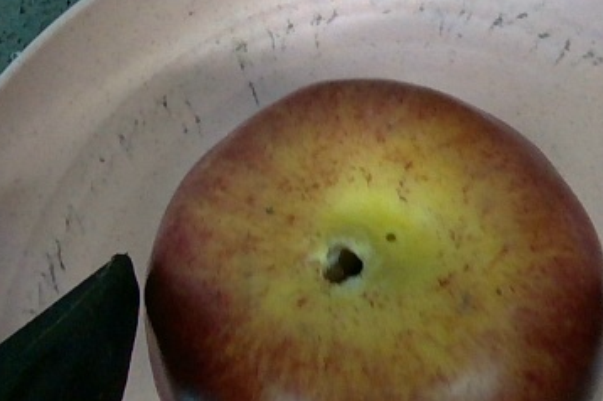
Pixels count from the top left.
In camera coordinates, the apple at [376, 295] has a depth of 9 cm.
